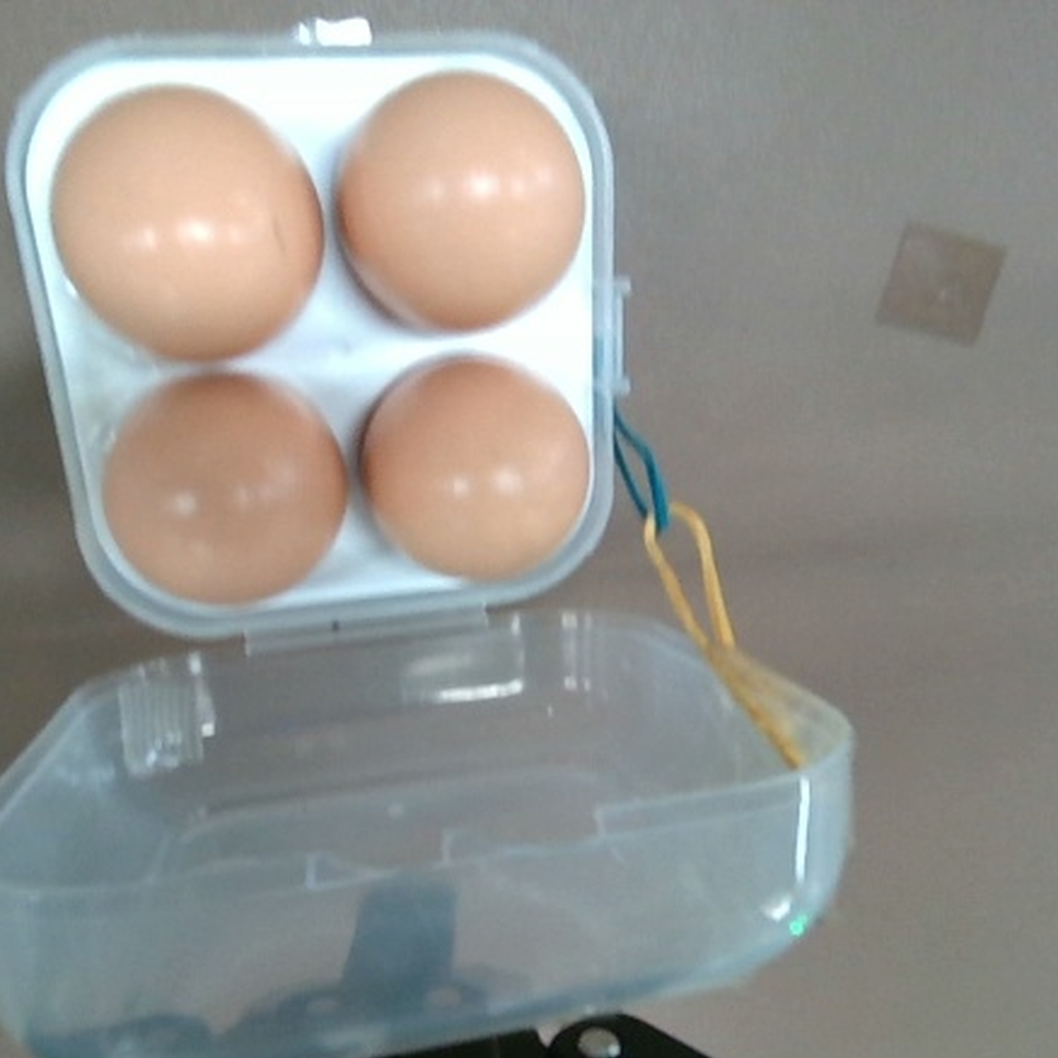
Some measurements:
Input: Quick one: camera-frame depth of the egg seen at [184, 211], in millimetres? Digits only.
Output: 137
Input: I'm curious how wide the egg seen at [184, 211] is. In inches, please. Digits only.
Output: 1.7
